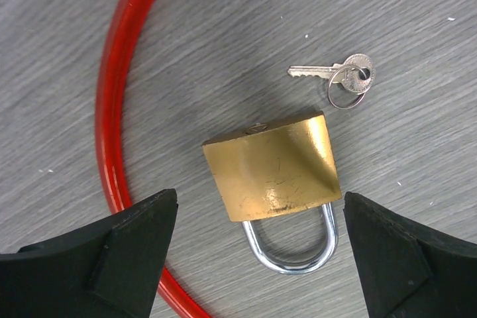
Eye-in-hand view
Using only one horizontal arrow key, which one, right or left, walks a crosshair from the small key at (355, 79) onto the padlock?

Left.

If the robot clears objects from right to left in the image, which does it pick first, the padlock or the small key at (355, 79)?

The small key.

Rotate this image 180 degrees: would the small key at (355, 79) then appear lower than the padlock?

Yes.

